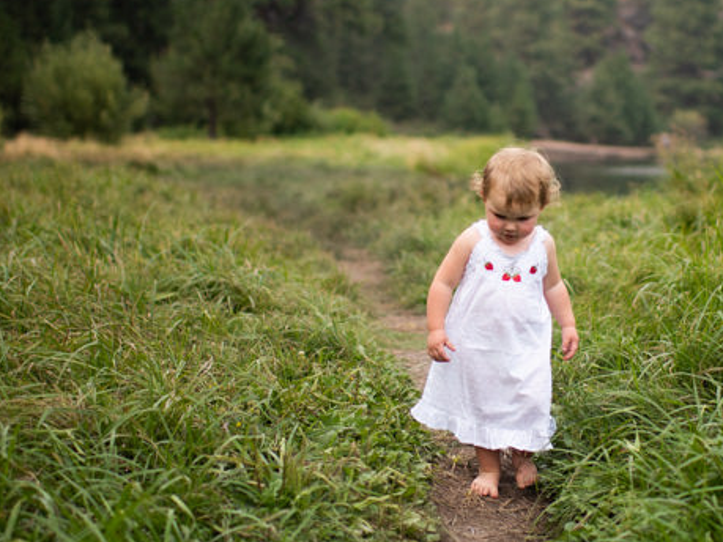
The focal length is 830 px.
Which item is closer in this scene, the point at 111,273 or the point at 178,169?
the point at 111,273

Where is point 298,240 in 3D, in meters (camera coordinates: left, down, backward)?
(0.54, -0.30, -7.94)

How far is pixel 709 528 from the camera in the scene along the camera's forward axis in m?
2.20

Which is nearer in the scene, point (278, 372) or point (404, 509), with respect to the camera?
point (404, 509)

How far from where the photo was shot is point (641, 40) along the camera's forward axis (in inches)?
2595

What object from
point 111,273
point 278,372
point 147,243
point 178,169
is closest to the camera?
point 278,372

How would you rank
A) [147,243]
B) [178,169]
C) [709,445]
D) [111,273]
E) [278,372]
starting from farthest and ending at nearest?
1. [178,169]
2. [147,243]
3. [111,273]
4. [278,372]
5. [709,445]

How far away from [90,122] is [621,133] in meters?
37.4

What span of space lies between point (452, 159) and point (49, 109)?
9.69 meters

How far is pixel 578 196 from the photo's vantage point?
11757 mm

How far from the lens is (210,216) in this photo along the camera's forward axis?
789 cm

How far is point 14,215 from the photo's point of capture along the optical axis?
19.5 ft

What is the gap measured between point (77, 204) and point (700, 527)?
222 inches

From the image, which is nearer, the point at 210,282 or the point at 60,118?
the point at 210,282

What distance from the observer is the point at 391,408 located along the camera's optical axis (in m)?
3.55

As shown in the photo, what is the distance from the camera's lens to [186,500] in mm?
2530

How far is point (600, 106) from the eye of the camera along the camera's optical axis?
160 feet

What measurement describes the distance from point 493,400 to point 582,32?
2445 inches

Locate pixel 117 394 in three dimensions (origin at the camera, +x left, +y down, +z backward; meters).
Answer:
(0.81, 0.42, -3.12)

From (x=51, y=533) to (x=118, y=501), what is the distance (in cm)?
18

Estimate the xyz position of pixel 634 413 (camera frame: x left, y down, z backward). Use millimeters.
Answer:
(-1036, 545, -3086)

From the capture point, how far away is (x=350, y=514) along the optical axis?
268 centimetres

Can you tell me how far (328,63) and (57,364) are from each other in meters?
37.6
